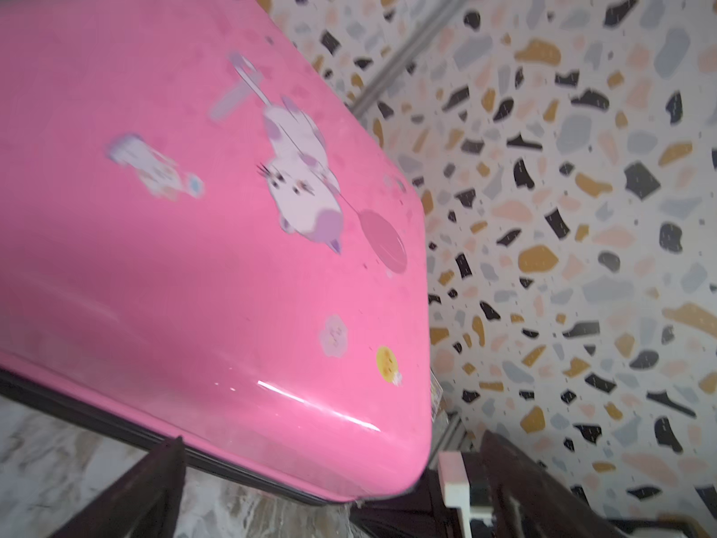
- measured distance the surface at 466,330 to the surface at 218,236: 64.6cm.
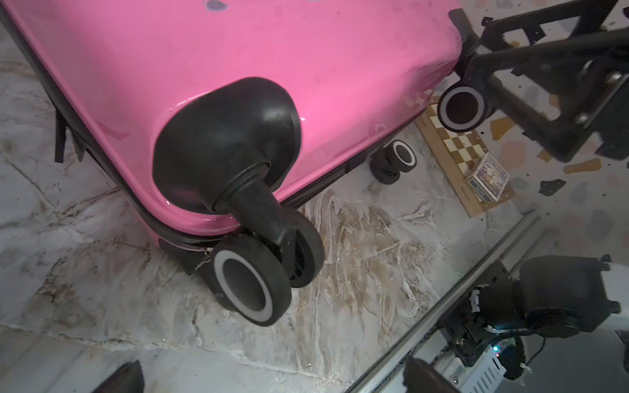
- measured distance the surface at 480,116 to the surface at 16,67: 54.1cm.
